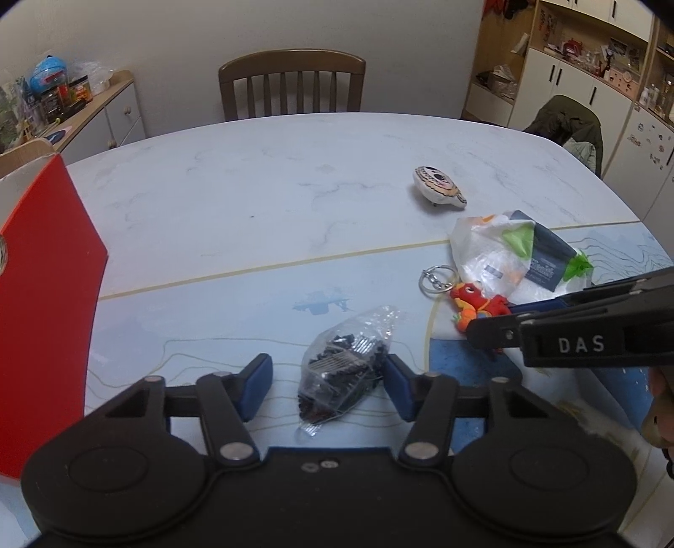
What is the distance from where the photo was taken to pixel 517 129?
2.001 m

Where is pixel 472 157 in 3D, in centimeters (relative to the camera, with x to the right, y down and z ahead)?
(19.5, -18.3, 38.1)

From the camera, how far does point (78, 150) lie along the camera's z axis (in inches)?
17.25

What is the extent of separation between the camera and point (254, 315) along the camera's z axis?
0.206m

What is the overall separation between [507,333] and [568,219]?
28.3cm

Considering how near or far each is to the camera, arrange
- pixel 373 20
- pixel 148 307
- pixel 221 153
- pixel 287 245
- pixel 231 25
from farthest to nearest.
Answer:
pixel 373 20, pixel 231 25, pixel 221 153, pixel 287 245, pixel 148 307

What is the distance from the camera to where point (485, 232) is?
21.2 cm

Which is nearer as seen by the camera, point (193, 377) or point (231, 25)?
point (193, 377)

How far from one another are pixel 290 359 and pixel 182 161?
0.970ft

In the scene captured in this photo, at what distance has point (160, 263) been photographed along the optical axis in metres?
0.231

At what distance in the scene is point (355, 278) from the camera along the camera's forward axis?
0.231m

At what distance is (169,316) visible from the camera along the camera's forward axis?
0.200 meters

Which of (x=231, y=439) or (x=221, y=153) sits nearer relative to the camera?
(x=231, y=439)

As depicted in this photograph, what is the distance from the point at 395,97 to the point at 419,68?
0.162 metres

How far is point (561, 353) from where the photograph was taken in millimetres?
105

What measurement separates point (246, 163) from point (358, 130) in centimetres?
17.0

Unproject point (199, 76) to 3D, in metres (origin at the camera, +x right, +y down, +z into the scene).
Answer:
(-0.437, -0.699, 0.797)
